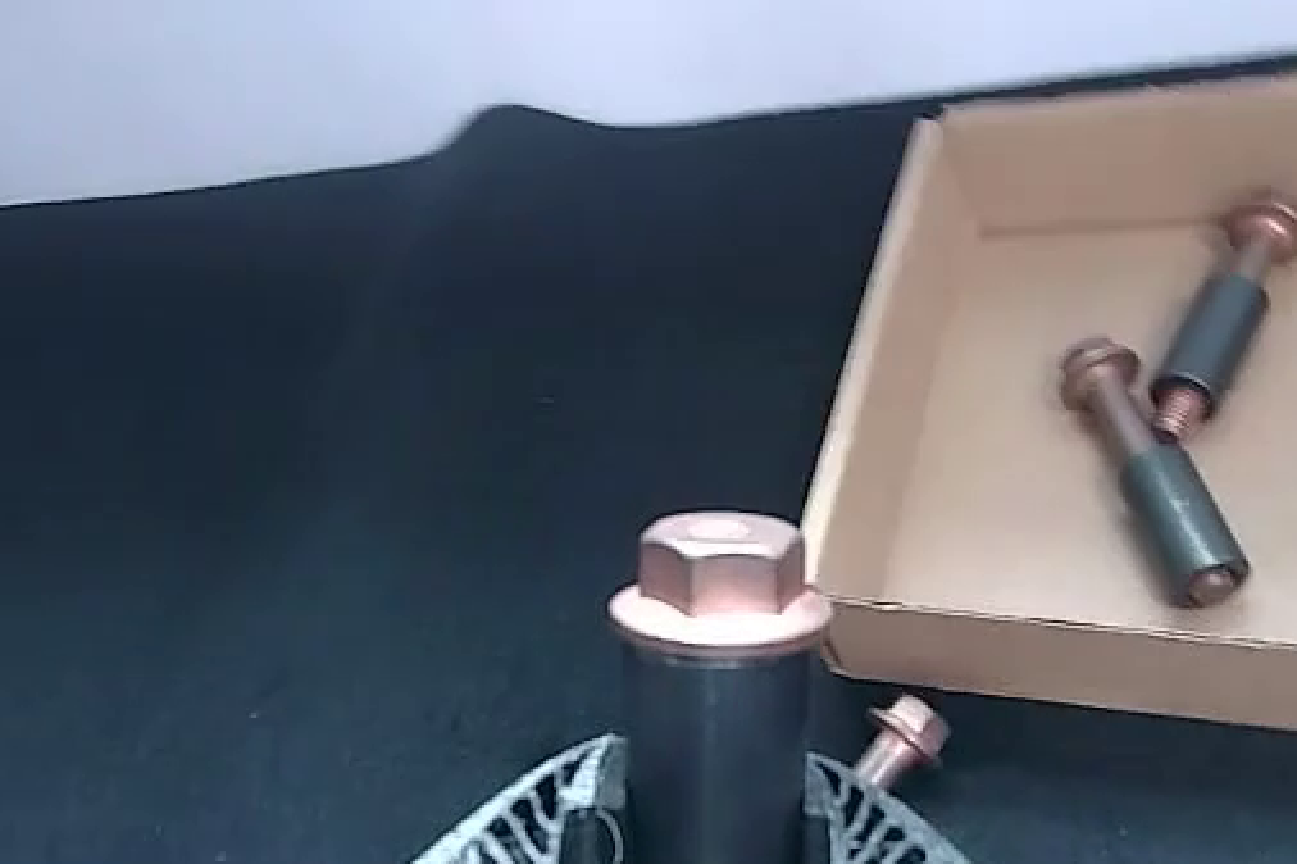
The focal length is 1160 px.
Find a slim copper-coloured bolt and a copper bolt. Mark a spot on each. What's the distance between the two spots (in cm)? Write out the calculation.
Slim copper-coloured bolt: pixel (1264, 229), depth ≈ 29.1 cm
Copper bolt: pixel (911, 737), depth ≈ 25.2 cm
Offset in the image plane ≈ 15.4 cm
Depth offset = 29.1 - 25.2 = 3.9 cm
Distance = √(offset in the image plane² + depth offset²) = √(15.4² + 3.9²) = 15.9 cm
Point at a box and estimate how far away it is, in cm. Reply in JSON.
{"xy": [1049, 224], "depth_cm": 33.0}
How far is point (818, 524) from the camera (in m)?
0.256
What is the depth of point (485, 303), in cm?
40.2
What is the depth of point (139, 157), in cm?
52.0
